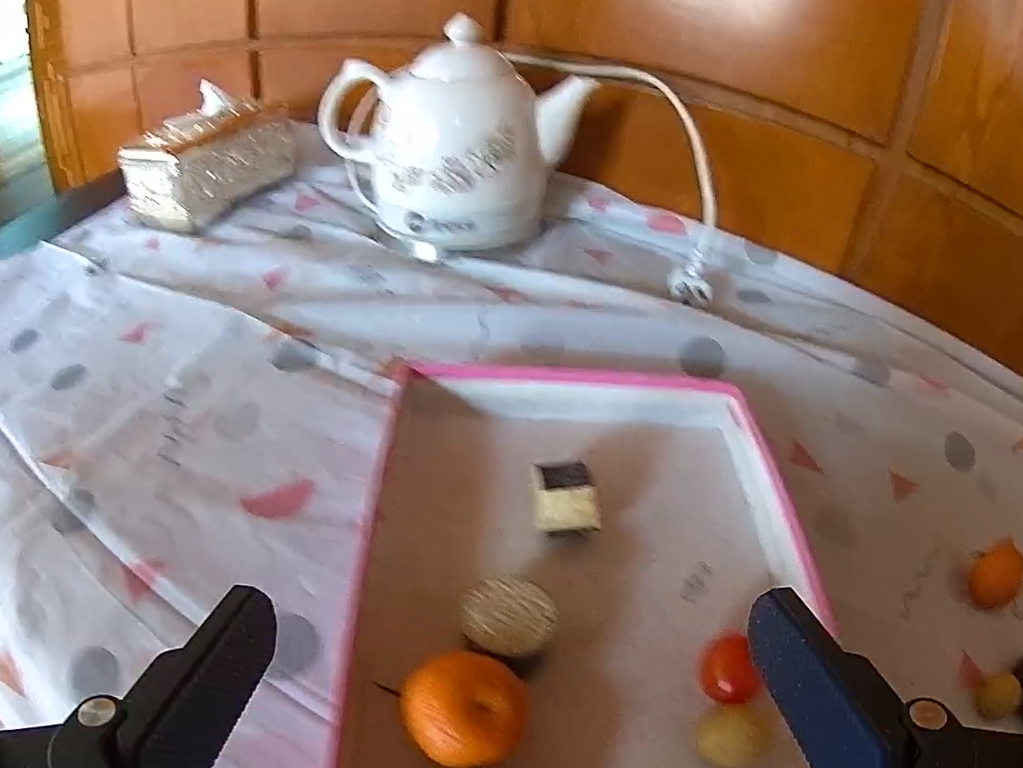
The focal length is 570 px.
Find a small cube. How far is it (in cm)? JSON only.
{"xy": [564, 498], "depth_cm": 24.5}
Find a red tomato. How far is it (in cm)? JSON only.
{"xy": [726, 669], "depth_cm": 18.7}
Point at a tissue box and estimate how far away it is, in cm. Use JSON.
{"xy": [206, 167], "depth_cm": 45.8}
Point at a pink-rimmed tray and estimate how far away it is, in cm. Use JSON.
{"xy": [780, 501], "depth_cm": 24.5}
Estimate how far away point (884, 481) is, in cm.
30.5
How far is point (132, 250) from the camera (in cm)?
44.7
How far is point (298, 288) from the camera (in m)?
0.402
